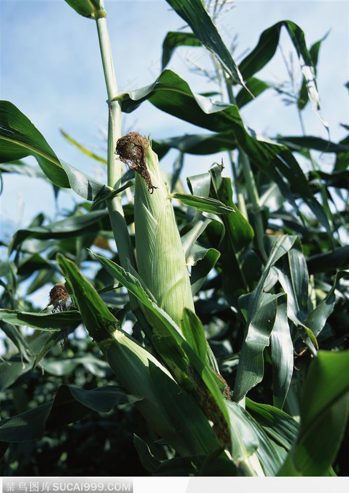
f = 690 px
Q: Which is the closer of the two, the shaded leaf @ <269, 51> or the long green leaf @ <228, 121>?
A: The long green leaf.
